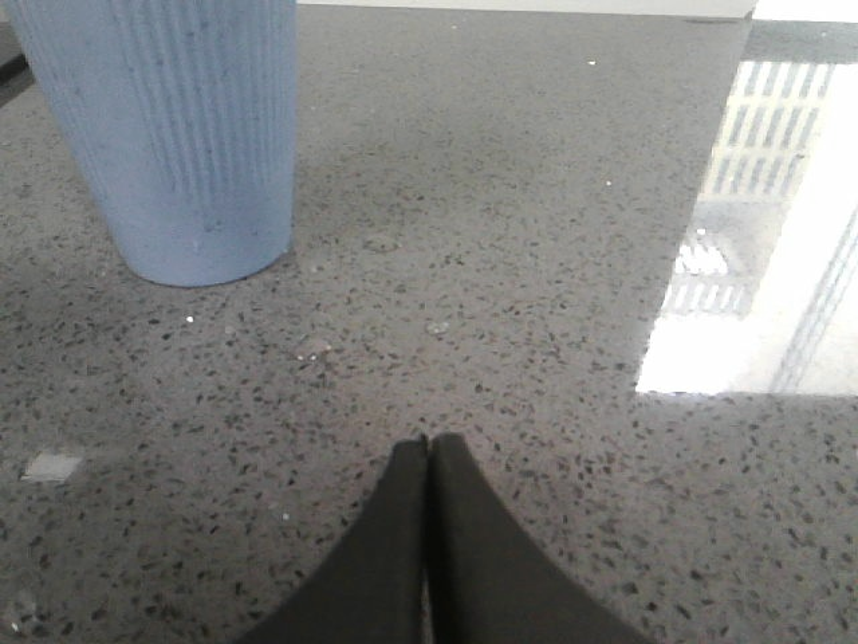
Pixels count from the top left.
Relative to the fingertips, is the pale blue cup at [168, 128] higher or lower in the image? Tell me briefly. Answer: The pale blue cup at [168, 128] is higher in the image.
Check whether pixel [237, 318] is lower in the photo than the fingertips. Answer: No.
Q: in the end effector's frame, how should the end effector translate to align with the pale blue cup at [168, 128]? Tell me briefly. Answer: Adjust 0.067 m left and 0.055 m up.
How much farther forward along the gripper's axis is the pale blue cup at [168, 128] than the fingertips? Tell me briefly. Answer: Something like 0.076 m.
